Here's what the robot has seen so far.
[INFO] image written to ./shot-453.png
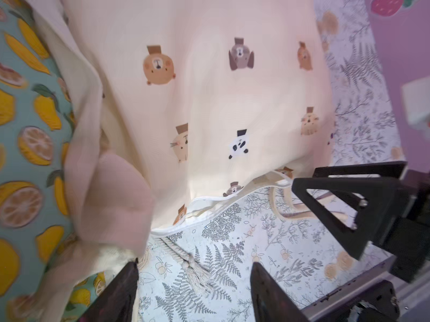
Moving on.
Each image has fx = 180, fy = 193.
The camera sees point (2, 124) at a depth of 8 cm.
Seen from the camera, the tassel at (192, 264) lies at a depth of 26 cm.
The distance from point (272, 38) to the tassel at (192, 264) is 28 cm.
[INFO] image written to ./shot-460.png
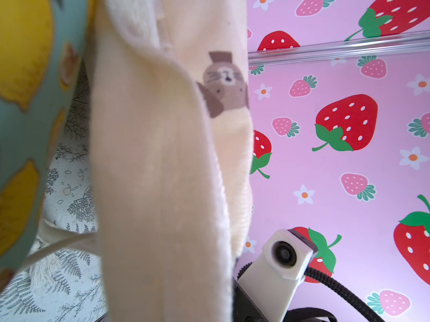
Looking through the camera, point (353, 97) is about 65 cm away.
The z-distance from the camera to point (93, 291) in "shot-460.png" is 25 cm.
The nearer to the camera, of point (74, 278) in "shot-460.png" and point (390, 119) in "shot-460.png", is point (74, 278) in "shot-460.png".
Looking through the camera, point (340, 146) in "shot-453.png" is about 39 cm away.
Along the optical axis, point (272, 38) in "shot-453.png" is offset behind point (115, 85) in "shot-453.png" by 6 cm.
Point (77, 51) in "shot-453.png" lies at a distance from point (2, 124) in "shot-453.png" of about 7 cm.
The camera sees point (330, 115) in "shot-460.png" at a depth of 65 cm.
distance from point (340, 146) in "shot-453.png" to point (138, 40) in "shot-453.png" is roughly 41 cm
